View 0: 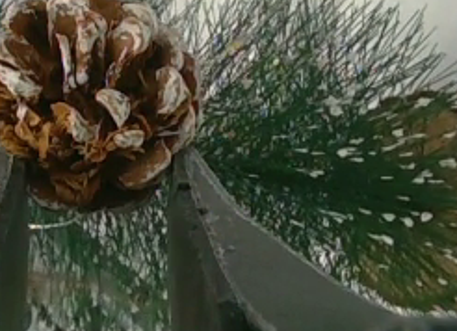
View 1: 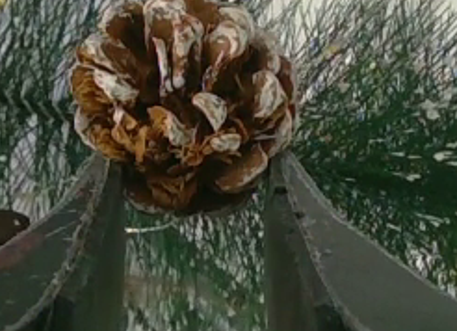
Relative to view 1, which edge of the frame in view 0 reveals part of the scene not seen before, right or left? right
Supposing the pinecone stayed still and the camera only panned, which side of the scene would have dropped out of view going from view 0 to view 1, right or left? right
